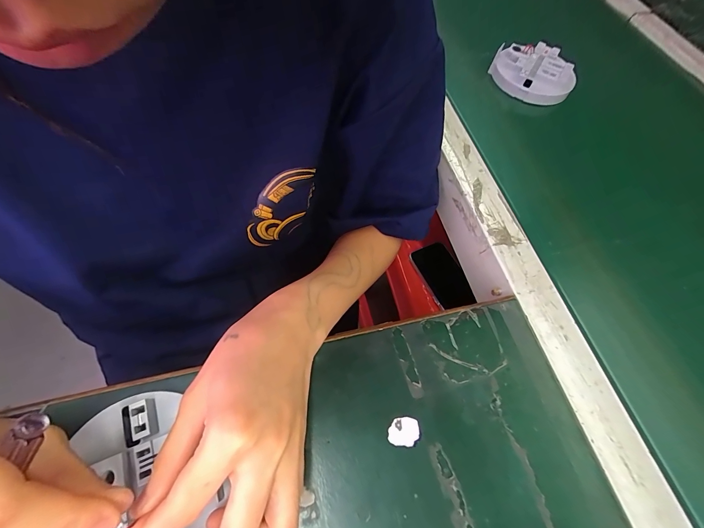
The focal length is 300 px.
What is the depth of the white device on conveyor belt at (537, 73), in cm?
39.3
